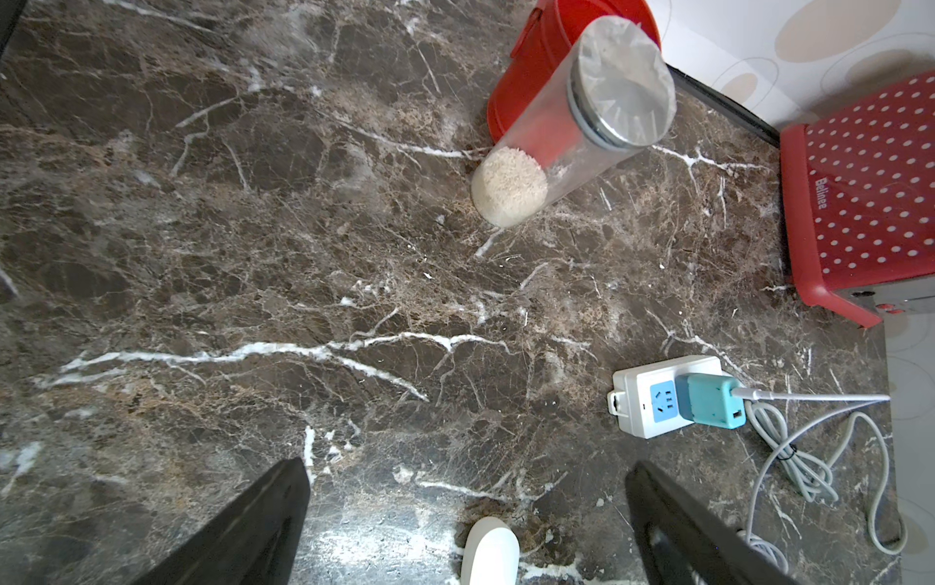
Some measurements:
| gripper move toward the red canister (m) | 0.06 to the right, 0.14 up and 0.21 forward |
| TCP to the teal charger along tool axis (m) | 0.16 |
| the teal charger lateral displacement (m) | 0.23 to the right |
